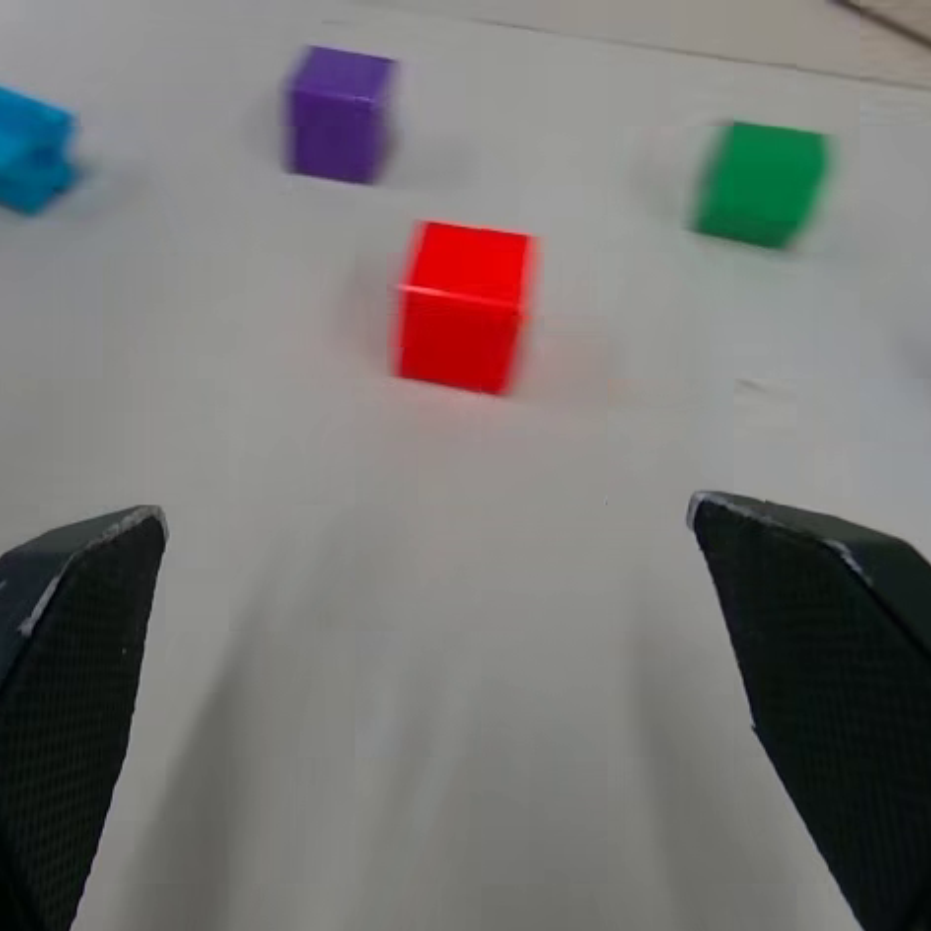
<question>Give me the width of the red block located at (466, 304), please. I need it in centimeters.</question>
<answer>3.0 centimeters</answer>
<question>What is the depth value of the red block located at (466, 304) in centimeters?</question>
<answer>17.9 centimeters</answer>
